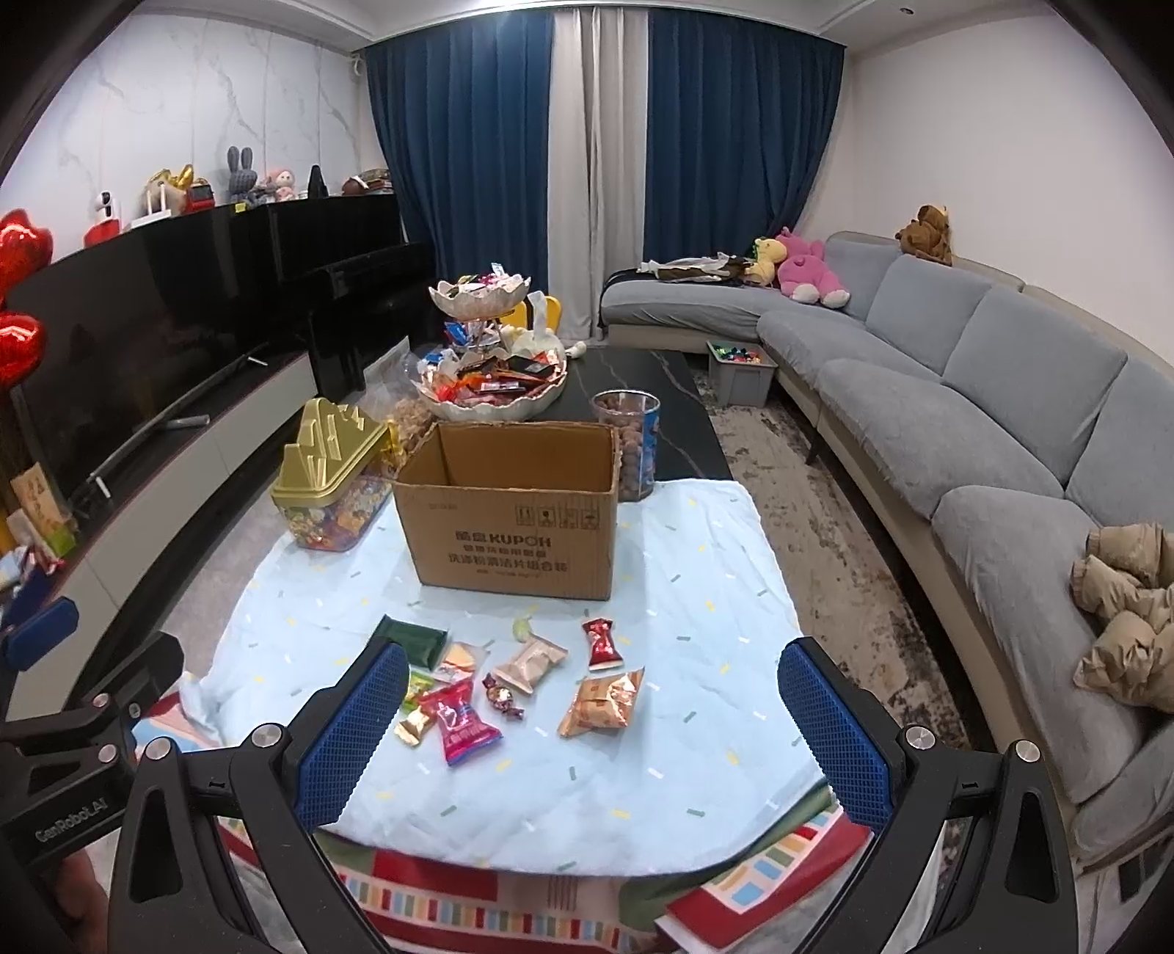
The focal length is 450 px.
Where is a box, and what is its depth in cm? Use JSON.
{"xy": [503, 508], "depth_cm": 43.7}
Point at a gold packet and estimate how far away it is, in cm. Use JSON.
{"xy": [605, 704], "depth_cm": 36.1}
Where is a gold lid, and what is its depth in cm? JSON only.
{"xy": [340, 439], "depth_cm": 56.7}
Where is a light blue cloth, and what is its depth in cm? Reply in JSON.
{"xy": [711, 763], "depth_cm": 34.7}
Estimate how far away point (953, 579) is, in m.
0.712
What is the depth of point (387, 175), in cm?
211.7
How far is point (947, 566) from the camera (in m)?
0.731
